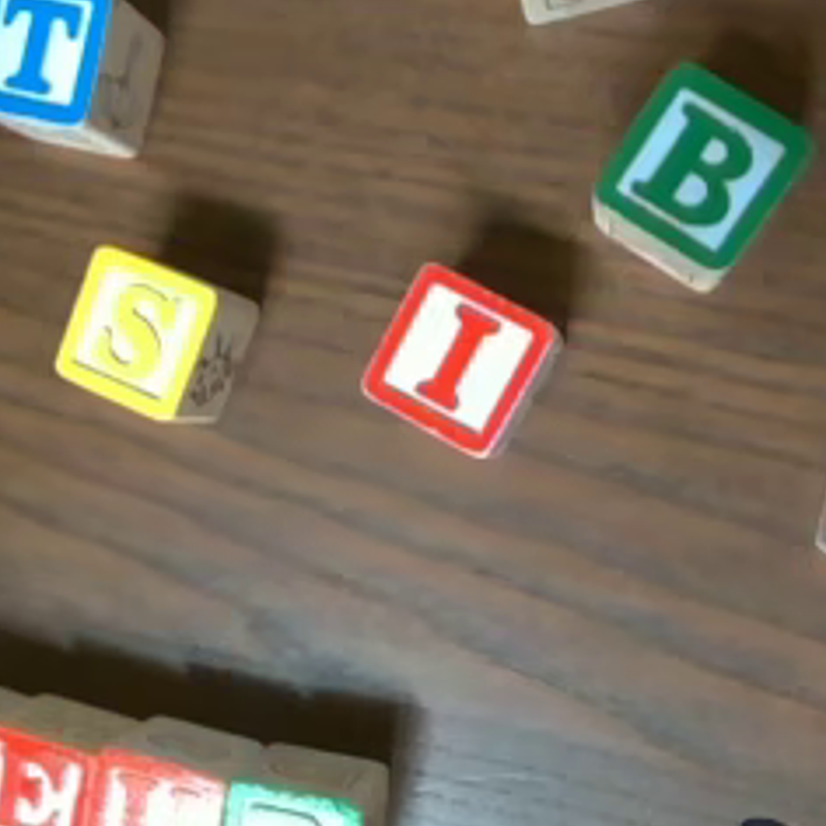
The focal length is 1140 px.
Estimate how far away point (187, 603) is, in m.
0.275
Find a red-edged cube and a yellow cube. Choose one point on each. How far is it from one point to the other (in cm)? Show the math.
Red-edged cube: at (463, 358), depth ≈ 22.4 cm
Yellow cube: at (159, 334), depth ≈ 24.0 cm
Gap across the image ≈ 6.3 cm
Depth gap = 24.0 - 22.4 = 1.6 cm
Distance = √(gap across the image² + depth gap²) = √(6.3² + 1.6²) = 6.5 cm
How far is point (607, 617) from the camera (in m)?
0.251
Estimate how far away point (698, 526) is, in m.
0.244
